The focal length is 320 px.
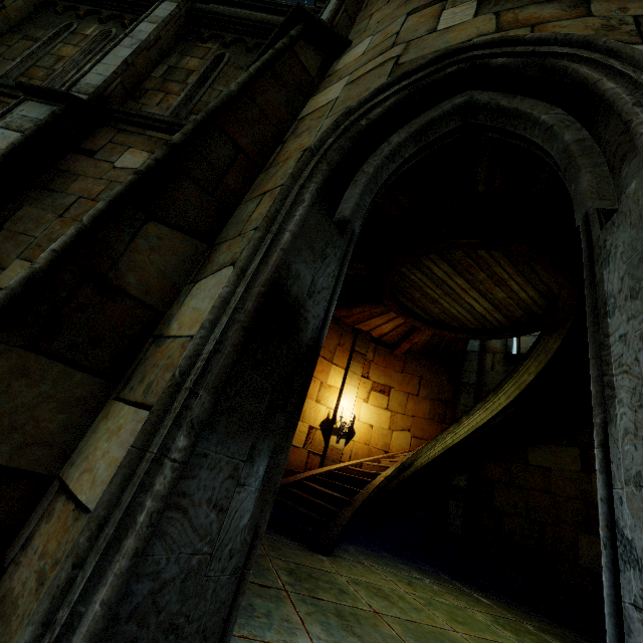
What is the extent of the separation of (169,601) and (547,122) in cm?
307

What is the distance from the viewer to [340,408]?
943 centimetres

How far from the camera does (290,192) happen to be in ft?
6.73

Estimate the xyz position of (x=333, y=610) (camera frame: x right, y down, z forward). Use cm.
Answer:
(12, 303, 337)

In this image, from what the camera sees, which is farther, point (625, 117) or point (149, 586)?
point (625, 117)

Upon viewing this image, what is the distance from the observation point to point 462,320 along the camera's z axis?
25.8ft

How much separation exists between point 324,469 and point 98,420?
24.8ft

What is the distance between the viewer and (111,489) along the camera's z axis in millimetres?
1221

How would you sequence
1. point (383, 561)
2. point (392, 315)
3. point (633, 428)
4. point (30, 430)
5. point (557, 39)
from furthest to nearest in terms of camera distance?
point (392, 315) > point (383, 561) > point (557, 39) > point (30, 430) > point (633, 428)

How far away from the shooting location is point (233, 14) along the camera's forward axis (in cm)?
700

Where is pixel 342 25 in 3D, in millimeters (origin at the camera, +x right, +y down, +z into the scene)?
(264, -3786, 4113)

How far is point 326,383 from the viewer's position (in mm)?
9547

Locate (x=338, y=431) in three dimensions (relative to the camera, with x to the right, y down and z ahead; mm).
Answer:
(473, 3141, 9180)

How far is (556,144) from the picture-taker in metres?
1.91

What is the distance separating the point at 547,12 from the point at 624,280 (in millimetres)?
2217

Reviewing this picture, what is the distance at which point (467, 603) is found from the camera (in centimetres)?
542

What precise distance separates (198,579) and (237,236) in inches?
76.7

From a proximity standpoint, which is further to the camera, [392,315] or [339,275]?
[392,315]

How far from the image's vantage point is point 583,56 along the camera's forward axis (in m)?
1.77

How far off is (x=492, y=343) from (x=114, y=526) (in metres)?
11.1

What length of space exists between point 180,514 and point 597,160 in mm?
2623

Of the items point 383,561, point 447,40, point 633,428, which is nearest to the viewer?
point 633,428
